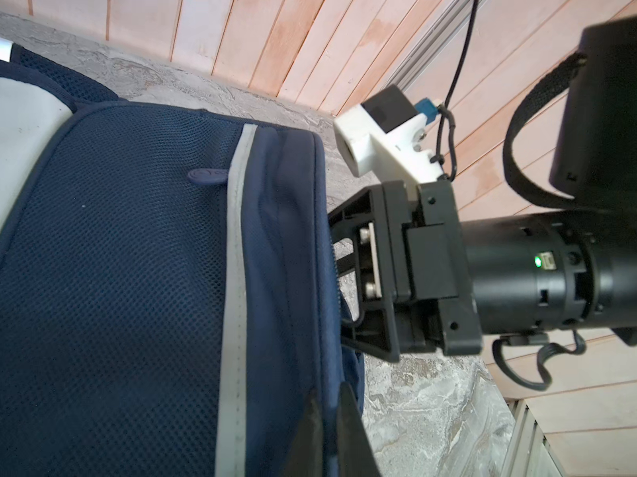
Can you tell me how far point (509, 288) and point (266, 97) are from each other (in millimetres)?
511

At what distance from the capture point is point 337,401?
3.11 inches

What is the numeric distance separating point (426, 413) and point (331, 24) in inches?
24.89

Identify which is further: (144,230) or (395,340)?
(144,230)

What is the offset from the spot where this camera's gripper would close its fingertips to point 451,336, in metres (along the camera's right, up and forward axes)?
(0.046, 0.019, 0.003)

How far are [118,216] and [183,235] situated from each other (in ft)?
0.099

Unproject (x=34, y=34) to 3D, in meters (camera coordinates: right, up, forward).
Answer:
(-0.303, 0.205, 0.303)

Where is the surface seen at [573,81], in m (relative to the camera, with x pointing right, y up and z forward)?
(0.103, 0.059, 0.105)

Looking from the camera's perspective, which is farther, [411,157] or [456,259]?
[411,157]

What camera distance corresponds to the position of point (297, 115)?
1.800 ft

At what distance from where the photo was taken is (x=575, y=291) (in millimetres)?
113

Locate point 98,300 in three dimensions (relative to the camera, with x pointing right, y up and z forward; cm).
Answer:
(-9.0, -2.4, 11.2)

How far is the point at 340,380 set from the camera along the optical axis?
0.280ft

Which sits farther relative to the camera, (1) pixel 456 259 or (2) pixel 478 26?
(2) pixel 478 26

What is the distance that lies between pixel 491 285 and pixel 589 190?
0.171ft

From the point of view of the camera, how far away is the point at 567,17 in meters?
0.470

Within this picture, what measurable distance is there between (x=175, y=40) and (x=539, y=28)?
0.644 metres

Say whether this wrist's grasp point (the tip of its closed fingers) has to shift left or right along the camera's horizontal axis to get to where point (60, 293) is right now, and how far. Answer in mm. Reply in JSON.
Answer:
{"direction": "left", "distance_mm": 106}

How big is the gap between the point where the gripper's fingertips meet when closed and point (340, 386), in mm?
10

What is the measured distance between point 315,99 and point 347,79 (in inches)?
3.35

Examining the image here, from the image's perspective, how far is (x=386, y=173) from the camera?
6.46 inches

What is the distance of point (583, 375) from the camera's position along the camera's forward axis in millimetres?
489

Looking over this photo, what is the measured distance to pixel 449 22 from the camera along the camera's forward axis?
22.73 inches

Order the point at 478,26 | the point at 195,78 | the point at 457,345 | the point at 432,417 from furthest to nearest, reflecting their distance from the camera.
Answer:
the point at 478,26 → the point at 195,78 → the point at 432,417 → the point at 457,345

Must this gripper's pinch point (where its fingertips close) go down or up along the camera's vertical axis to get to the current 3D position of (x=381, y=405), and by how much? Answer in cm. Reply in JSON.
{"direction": "down", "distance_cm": 14.6}

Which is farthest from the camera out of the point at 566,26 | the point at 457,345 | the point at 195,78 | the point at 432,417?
the point at 566,26

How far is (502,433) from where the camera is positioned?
45.6 cm
